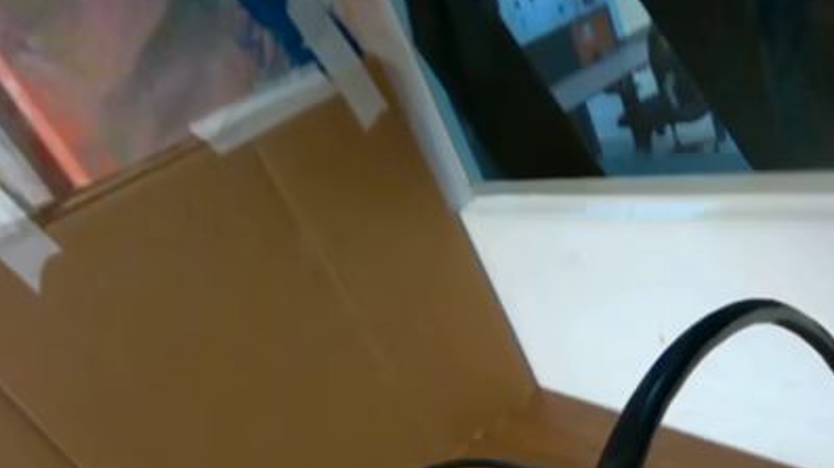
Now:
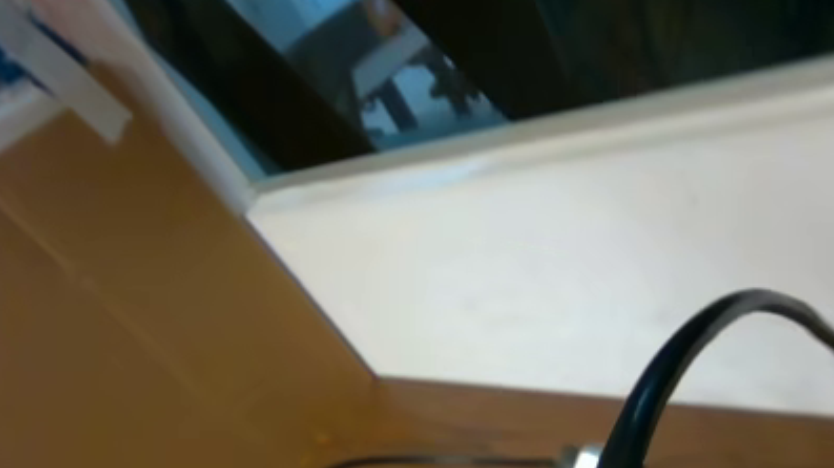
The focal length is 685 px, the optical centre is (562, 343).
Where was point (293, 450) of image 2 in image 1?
[450, 439]
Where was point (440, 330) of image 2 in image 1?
[617, 357]
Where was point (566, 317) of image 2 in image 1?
[756, 373]
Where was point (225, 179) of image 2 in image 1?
[450, 176]
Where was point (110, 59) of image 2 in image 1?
[381, 55]
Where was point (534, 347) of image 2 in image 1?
[712, 395]
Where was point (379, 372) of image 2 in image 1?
[542, 384]
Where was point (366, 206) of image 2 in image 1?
[580, 226]
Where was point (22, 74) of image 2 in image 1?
[312, 59]
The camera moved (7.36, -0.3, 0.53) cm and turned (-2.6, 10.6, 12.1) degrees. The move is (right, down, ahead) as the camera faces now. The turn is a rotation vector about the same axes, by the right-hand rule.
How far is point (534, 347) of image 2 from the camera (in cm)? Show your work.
Same point in image 1: (712, 395)
Lens distortion: small
Without the rotation = (712, 395) rotated by (2.6, -10.6, -12.1) degrees = (588, 345)
Parallax in x = 588 - 534 = 54 px
Pixels from centre = 588 - 562 = 26 px
Depth = (focal length * move right - pixels from centre * move ahead) / parallax = (685 * 7.36 - 26 * 0.53) / 54 = (5041.6 - 13.78) / 54 = 5027.82 / 54 = 93.1 cm
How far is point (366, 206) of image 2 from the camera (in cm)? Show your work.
Same point in image 1: (580, 226)
Lens distortion: small
Without the rotation = (580, 226) rotated by (2.6, -10.6, -12.1) degrees = (424, 204)
Parallax in x = 424 - 366 = 58 px
Pixels from centre = 424 - 562 = -138 px
Depth = (focal length * move right - pixels from centre * move ahead) / parallax = (685 * 7.36 - (-138) * 0.53) / 58 = (5041.6 - (-73.14)) / 58 = 5114.74 / 58 = 88.2 cm
